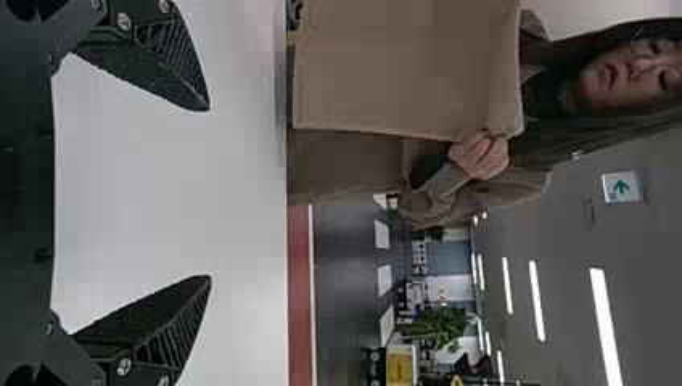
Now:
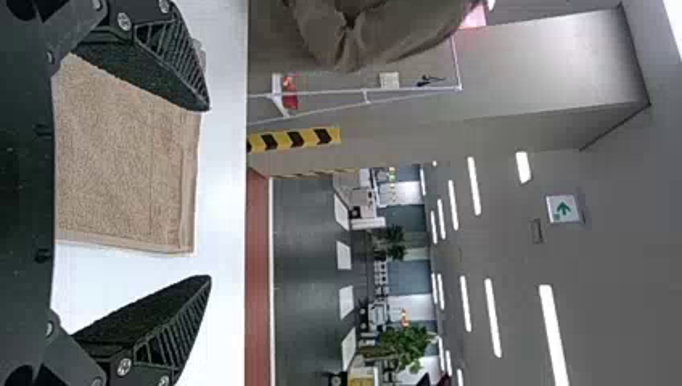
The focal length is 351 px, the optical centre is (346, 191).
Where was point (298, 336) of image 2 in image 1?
[337, 313]
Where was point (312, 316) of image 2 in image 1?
[351, 293]
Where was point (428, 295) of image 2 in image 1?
[468, 275]
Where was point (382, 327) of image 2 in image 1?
[420, 306]
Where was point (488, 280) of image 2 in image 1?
[532, 262]
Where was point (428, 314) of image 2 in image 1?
[467, 295]
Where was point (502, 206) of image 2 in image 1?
[550, 185]
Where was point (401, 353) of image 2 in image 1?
[439, 332]
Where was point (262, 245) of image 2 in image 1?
[302, 223]
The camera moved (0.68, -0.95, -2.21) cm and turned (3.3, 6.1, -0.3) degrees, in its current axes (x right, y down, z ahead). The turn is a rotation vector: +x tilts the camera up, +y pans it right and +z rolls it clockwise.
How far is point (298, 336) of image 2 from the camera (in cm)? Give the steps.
Same point in image 1: (337, 313)
Lens distortion: small
Without the rotation = (337, 313) rotated by (-3.3, -6.1, 0.3) degrees = (298, 337)
Disparity in y = 337 - 336 = 1 px, too small to triangulate
Estimated depth ~ 381.1 cm
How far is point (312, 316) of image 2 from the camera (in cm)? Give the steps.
Same point in image 1: (351, 293)
Lens distortion: small
Without the rotation = (351, 293) rotated by (-3.3, -6.1, 0.3) degrees = (313, 316)
Disparity in x = 313 - 312 = 1 px, too small to triangulate
Estimated depth ~ 451.8 cm
